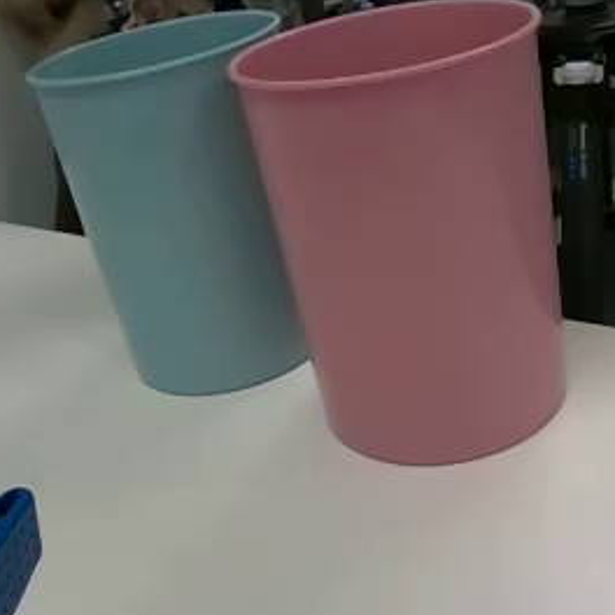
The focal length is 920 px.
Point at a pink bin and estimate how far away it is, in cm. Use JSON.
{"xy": [408, 196], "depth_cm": 42.8}
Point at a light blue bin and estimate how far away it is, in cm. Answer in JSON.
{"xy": [157, 150], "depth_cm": 52.8}
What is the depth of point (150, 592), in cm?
43.8
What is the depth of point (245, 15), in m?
0.63
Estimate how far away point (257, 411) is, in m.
0.57
